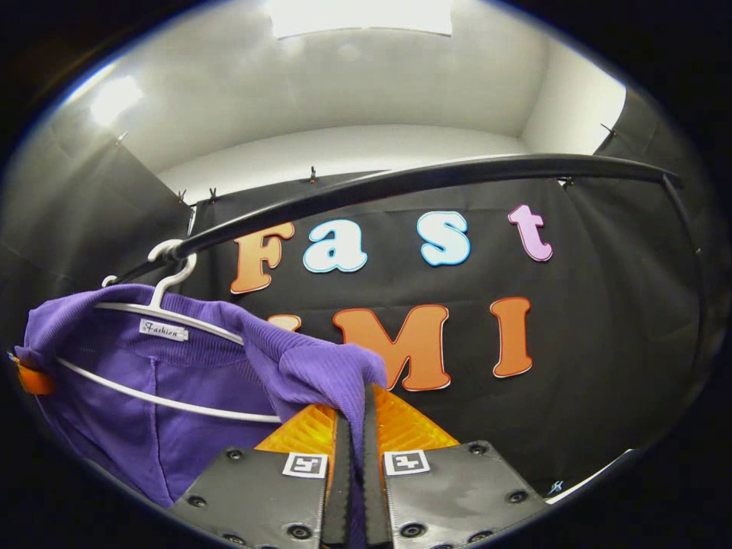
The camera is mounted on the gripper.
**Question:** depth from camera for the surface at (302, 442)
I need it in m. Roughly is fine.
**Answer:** 0.07 m or so.

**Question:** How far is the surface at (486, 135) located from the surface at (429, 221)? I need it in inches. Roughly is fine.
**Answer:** Approximately 61 in.

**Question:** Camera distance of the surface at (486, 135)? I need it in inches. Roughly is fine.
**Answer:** Roughly 62 in from the viewpoint.

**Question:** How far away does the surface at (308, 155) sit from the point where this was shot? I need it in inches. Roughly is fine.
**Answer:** That's 59 in.

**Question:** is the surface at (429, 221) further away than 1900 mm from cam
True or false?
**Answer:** False

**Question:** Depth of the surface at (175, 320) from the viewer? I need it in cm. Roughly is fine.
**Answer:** It's about 15 cm away.

